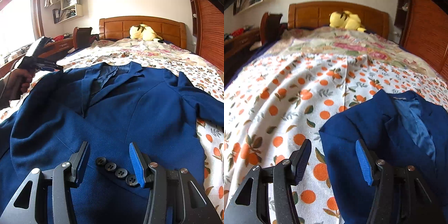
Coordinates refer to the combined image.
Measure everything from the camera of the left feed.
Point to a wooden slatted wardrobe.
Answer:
(217,43)

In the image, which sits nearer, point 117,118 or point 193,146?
point 193,146

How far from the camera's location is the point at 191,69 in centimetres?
42.1

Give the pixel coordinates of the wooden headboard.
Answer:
(156, 25)

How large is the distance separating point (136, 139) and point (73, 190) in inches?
4.22

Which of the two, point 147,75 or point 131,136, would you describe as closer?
point 131,136

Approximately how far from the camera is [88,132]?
6.31 inches

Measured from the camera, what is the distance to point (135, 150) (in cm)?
9.5

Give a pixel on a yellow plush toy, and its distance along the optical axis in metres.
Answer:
(143, 33), 1.126 metres

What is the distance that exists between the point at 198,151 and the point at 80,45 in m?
1.462

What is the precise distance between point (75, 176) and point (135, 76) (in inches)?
12.60

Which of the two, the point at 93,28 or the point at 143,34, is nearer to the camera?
the point at 143,34

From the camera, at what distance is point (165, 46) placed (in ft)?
3.324

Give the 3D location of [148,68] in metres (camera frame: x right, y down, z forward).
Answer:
(0.140, -0.166, 0.367)

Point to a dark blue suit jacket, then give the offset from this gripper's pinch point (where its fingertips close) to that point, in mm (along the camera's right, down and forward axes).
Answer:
(110, 103), offset (-2, -60, 91)

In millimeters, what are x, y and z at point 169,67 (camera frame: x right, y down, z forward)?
(280, -216, 426)

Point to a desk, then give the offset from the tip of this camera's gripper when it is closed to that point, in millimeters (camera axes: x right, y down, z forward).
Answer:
(55,46), offset (-822, -1024, 1059)

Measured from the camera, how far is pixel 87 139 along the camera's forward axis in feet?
0.489

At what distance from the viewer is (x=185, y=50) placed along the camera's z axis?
3.308 feet

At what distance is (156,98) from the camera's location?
0.703ft

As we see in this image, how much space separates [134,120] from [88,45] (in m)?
1.480

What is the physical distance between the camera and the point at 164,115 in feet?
0.552
